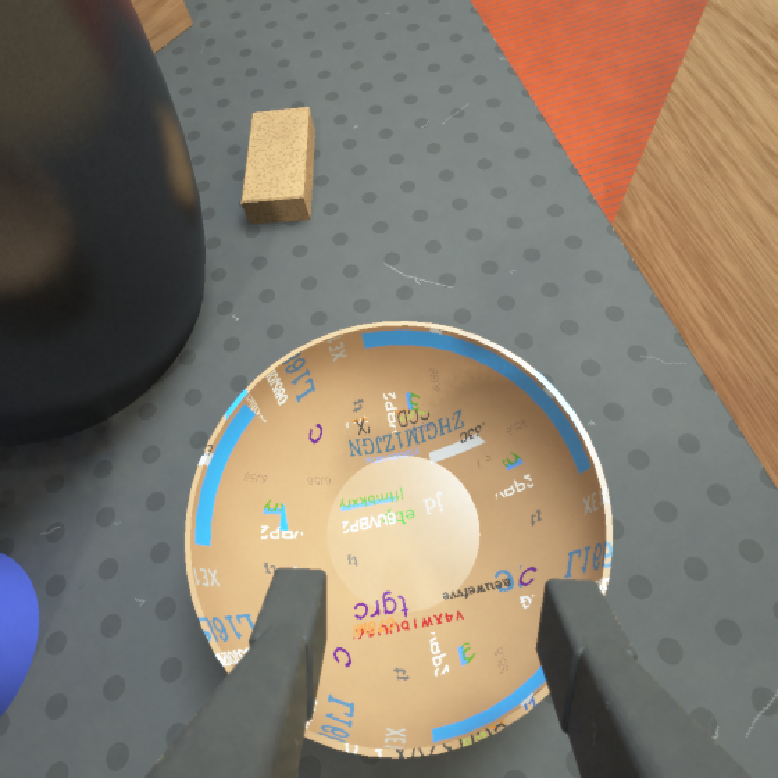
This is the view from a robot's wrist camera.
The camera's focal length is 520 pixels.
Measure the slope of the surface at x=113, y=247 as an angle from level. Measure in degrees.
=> 85 deg.
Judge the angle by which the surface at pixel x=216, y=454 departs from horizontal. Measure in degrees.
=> 80 deg.
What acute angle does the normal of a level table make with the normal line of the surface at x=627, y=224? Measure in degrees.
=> 90 deg.
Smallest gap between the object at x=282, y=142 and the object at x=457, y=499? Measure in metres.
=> 0.098 m.
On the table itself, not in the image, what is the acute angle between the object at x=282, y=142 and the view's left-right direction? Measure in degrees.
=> 89 deg.
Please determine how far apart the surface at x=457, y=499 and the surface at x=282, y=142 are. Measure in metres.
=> 0.187 m.
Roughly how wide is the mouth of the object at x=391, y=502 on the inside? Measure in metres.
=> 0.113 m.
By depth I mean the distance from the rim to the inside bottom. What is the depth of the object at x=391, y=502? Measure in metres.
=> 0.045 m.
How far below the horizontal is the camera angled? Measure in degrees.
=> 65 deg.
